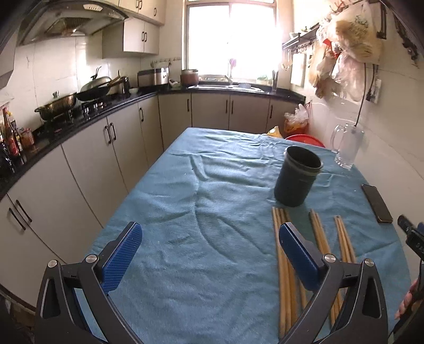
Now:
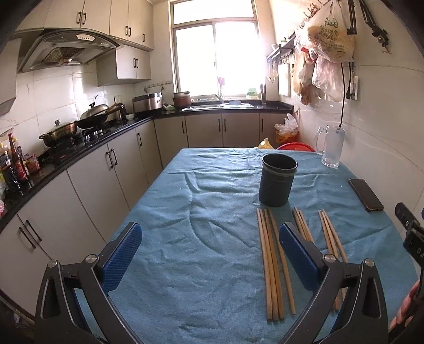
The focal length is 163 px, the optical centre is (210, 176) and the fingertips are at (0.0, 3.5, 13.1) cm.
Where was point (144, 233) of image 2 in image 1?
[143, 231]
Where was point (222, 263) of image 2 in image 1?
[234, 272]
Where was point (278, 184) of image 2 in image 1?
[301, 183]
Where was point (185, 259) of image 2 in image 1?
[190, 265]
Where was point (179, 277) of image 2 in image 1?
[182, 288]
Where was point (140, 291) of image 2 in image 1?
[137, 303]
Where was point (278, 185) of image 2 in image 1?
[300, 184]
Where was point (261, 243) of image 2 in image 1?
[277, 250]
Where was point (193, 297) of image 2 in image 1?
[199, 312]
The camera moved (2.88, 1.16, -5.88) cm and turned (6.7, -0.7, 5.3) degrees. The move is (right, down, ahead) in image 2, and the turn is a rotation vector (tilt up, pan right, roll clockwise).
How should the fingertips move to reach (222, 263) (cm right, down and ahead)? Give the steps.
Same point in image 1: (234, 272)
Lens distortion: too large to triangulate
Estimated depth ≈ 24.0 cm
Right of the camera ≈ 2.0 cm
Down from the camera ≈ 14.2 cm
Offset = (right, down, depth) − fingertips = (2.0, 14.2, 24.0) − (0.0, 3.5, 13.1) = (2.0, 10.7, 10.9) cm
Would closing now pinch that exact spot? no
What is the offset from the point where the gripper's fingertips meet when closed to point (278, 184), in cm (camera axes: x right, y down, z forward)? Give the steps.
Same point in image 1: (301, 183)
Lens distortion: too large to triangulate
Estimated depth ≈ 32.2 cm
Right of the camera ≈ 14.2 cm
Down from the camera ≈ 1.7 cm
Offset = (right, down, depth) − fingertips = (14.2, 1.7, 32.2) − (0.0, 3.5, 13.1) = (14.2, -1.8, 19.1) cm
Would closing now pinch that exact spot? no
